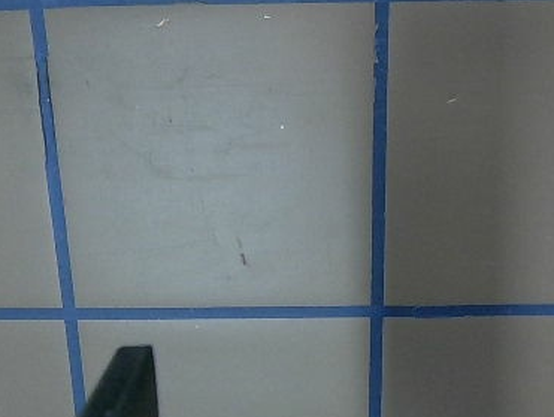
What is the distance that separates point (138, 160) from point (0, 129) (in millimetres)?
103

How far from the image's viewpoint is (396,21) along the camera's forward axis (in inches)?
18.90

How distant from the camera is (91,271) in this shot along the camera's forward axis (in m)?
0.55

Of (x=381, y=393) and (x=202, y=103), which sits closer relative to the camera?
(x=202, y=103)

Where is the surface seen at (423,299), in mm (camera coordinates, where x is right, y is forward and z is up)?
(114, 542, -71)

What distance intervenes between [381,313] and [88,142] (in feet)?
0.85

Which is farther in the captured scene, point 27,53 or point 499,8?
point 27,53

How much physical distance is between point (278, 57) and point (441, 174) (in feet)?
0.48

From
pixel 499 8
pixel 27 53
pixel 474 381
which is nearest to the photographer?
pixel 499 8

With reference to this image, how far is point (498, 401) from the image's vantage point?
565 millimetres

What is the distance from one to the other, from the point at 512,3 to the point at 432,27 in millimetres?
57

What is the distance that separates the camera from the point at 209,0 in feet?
1.59

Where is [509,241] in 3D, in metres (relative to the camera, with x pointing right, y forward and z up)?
(0.177, 0.523, -0.025)

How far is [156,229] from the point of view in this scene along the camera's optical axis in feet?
1.77

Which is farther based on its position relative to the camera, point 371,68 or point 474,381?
point 474,381

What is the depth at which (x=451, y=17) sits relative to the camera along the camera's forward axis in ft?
1.56

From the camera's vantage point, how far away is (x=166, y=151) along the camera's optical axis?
52.1cm

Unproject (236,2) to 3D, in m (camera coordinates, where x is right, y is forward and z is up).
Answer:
(-0.028, 0.484, 0.144)

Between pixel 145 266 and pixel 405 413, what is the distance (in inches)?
9.53

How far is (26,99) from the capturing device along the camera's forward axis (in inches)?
20.30

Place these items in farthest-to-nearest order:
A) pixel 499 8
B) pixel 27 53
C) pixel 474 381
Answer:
pixel 474 381 → pixel 27 53 → pixel 499 8

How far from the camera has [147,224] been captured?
1.770 feet

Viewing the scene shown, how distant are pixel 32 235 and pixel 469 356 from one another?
0.35 metres
